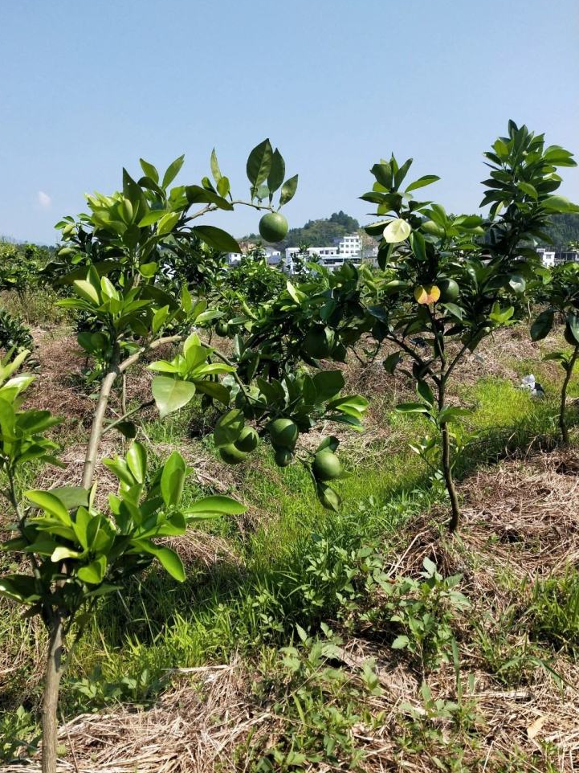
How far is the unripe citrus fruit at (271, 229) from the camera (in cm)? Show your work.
Endpoints: (273, 212), (273, 243)
Physical span ≈ 7.7 cm
Apparent span = 243 - 212 = 31 px
Focal length ≈ 530 px
Distance from the camera = focal length × physical span / apparent span = 530 × 7.7 / 31 = 131.6 cm
